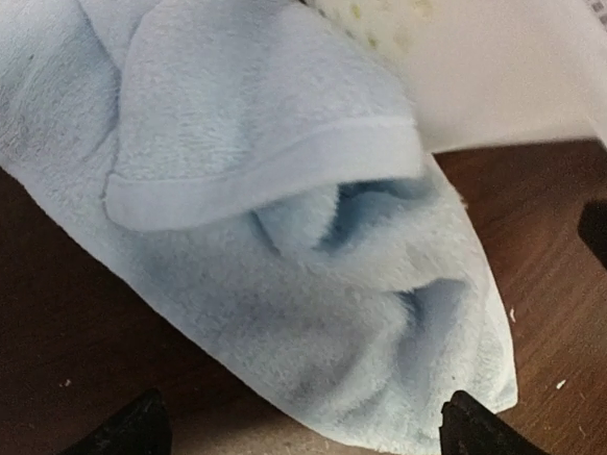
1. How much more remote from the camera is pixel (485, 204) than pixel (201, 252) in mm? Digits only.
40
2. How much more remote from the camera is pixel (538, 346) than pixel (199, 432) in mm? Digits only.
41
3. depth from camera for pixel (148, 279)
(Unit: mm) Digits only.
106
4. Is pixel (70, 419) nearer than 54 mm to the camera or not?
Nope.
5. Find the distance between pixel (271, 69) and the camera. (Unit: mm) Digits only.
100
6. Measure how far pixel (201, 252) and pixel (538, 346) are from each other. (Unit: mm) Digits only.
172
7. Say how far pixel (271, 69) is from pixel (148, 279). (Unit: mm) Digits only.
77
